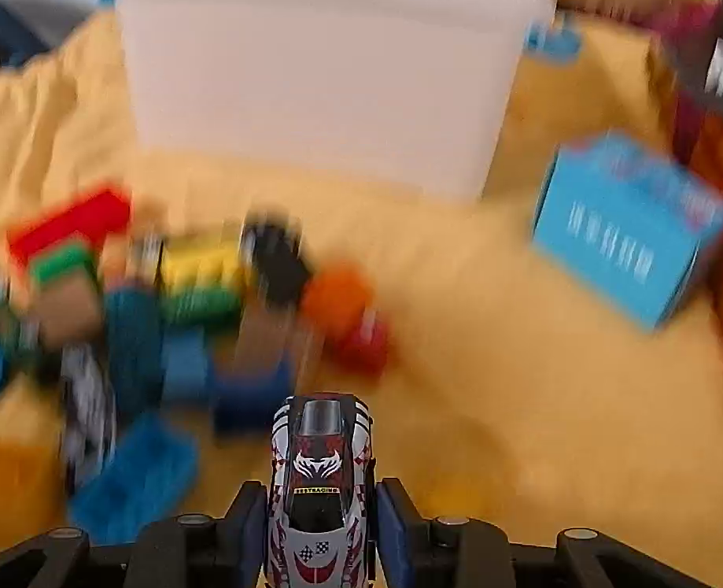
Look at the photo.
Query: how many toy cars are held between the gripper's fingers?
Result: just one
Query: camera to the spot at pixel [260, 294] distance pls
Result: 0.257m.
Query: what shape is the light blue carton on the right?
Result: it's a rectangular box shape.
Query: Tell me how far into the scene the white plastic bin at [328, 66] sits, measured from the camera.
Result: 0.309m.
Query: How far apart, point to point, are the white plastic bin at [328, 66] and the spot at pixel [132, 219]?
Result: 0.139m.
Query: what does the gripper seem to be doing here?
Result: it seems to be picking up or moving a toy car.
